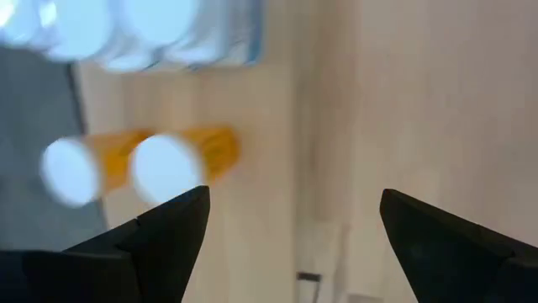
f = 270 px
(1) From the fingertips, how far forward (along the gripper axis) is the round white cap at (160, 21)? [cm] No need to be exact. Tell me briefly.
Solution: 3 cm ahead.
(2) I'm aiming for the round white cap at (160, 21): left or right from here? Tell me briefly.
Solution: My answer: left.
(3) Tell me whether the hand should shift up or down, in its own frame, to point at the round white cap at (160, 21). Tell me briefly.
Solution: You'd move up.
